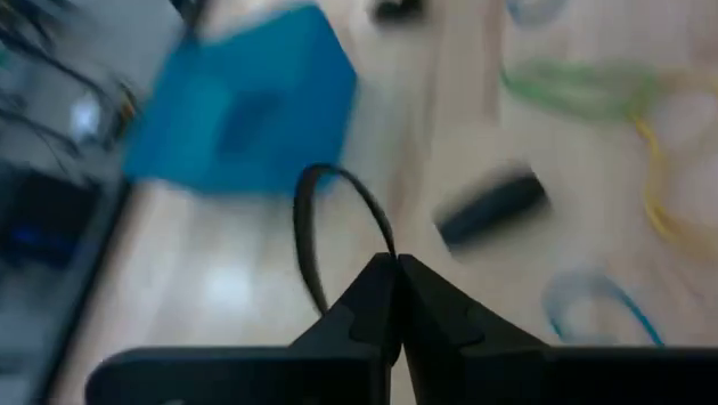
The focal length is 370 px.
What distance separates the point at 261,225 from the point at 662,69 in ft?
0.865

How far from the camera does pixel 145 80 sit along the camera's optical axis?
2.799 m

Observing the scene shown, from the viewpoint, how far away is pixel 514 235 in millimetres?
185

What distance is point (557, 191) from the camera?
18.2 cm

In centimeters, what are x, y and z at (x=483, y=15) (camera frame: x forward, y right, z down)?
(24.9, 8.5, -12.7)

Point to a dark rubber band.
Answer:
(334, 213)

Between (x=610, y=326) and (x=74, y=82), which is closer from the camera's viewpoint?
(x=610, y=326)

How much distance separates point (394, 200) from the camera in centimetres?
23.2

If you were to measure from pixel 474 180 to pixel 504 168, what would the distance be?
1.7cm

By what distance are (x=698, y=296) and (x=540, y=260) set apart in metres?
0.057

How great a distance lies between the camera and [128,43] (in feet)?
10.767

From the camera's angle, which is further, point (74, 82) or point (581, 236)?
point (74, 82)

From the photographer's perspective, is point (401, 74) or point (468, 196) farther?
point (401, 74)

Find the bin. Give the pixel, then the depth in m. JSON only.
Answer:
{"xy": [239, 111], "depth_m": 0.367}

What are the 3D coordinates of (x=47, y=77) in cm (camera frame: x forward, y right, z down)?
(335.9, -284.5, -114.5)

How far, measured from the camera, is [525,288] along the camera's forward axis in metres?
0.174

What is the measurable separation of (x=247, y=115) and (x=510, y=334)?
34.0 cm

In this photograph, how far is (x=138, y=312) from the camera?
1.094ft

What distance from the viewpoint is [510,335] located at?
0.198ft
